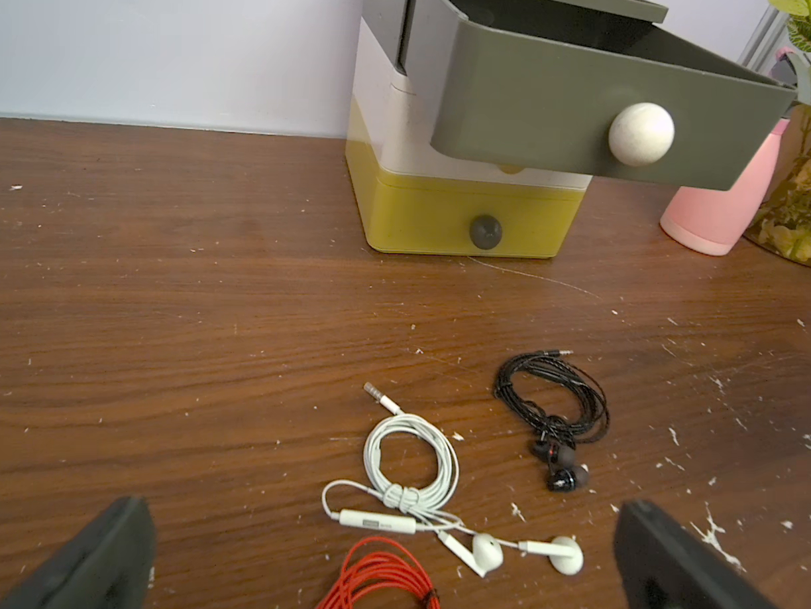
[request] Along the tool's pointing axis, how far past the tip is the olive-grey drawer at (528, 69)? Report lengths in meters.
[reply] 0.163
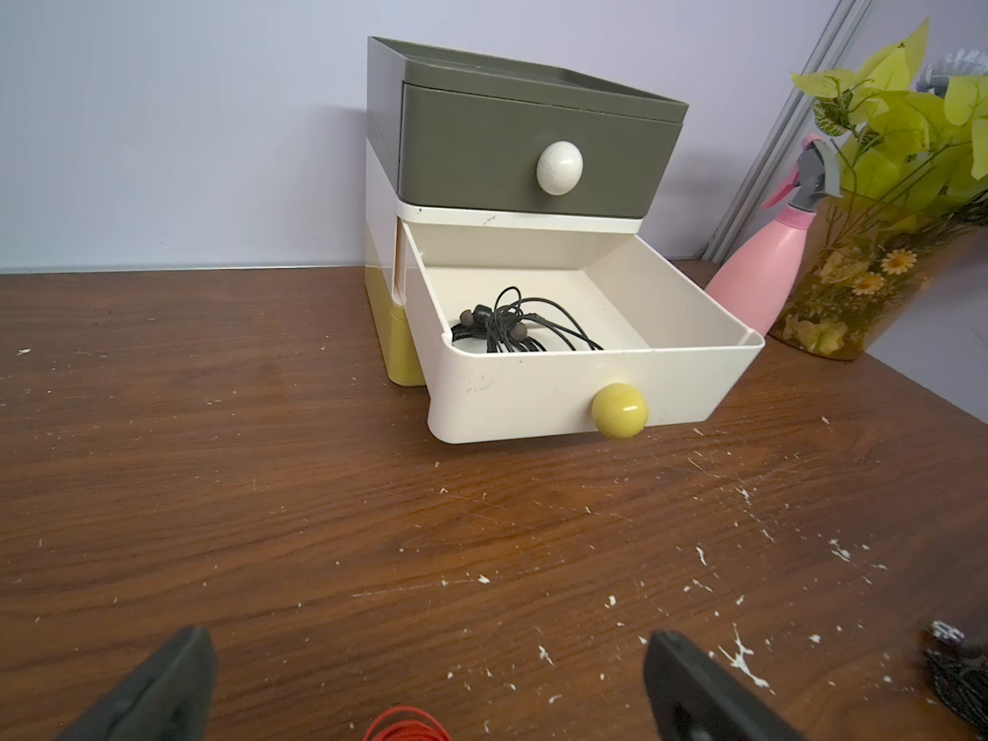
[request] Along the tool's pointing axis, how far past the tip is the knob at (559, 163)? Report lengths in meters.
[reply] 0.239
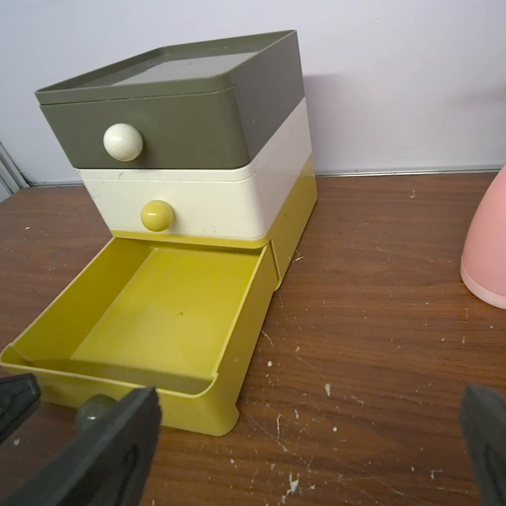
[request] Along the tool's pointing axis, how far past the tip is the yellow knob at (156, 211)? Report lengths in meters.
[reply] 0.223
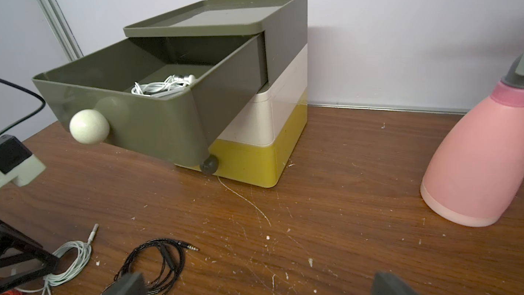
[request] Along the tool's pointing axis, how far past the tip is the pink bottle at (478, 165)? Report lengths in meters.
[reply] 0.160
